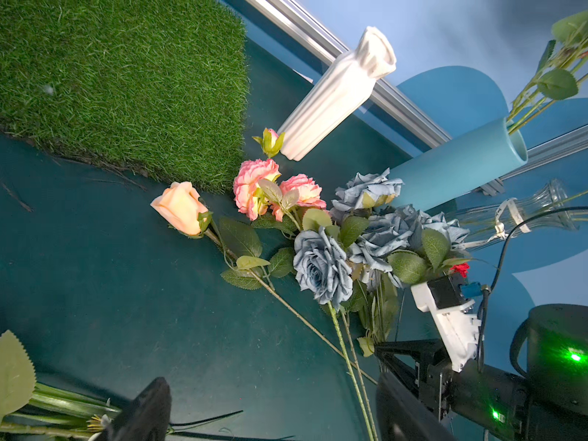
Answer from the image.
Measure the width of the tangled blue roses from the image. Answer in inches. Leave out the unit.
2.4
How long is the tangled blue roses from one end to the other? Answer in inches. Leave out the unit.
3.7
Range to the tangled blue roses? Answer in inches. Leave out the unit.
11.2
